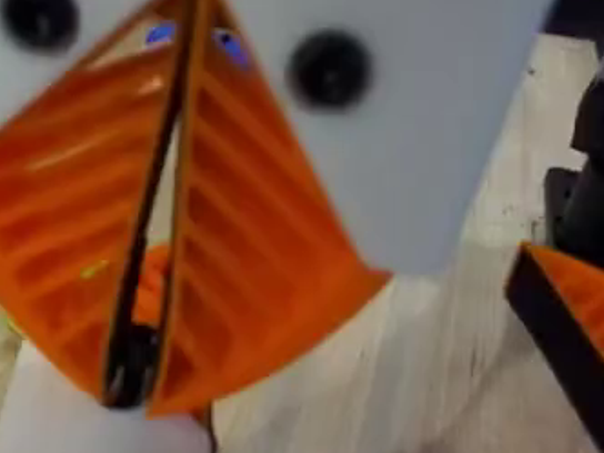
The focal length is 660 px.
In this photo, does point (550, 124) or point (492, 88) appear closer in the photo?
point (492, 88)

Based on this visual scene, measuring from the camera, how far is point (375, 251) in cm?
12.0

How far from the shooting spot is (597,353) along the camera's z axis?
0.566 feet

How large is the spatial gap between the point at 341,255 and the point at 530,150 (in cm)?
55.8

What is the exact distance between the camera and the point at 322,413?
14.07 inches

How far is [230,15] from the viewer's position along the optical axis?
10.2cm

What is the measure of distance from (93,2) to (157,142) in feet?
0.09

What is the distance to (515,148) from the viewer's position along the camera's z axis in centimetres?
64.0

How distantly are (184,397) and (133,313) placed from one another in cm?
2.3

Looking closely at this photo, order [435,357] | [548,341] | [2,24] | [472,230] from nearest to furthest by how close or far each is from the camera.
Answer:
1. [2,24]
2. [548,341]
3. [435,357]
4. [472,230]

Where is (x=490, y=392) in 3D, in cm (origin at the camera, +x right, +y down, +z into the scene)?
(10.3, 9.3, 38.9)

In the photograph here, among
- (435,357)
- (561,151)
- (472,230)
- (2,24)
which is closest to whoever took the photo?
(2,24)

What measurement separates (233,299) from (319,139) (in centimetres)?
4.1

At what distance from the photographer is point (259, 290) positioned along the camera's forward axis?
0.430ft

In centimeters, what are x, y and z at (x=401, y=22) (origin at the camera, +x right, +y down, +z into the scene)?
(1.4, -2.9, 9.9)

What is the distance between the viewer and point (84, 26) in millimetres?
97

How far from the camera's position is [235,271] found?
0.422 ft

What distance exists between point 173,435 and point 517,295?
11.4cm

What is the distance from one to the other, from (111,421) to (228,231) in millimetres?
58

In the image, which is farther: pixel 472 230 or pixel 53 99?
pixel 472 230

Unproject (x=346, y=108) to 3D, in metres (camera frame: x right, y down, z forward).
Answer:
(0.007, -0.018, 0.106)

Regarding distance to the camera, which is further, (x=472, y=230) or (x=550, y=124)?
(x=550, y=124)

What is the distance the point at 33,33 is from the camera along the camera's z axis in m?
0.10
